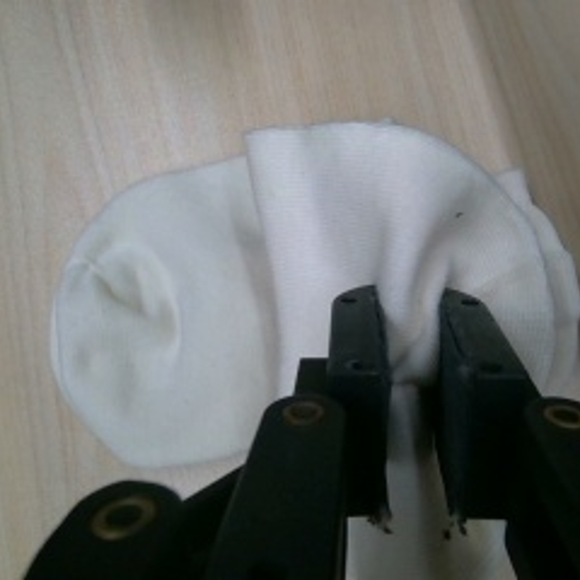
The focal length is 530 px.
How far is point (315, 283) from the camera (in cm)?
10.4
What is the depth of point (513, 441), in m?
0.073
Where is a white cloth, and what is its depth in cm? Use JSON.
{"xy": [218, 254], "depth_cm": 15.7}
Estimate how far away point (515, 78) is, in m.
0.156
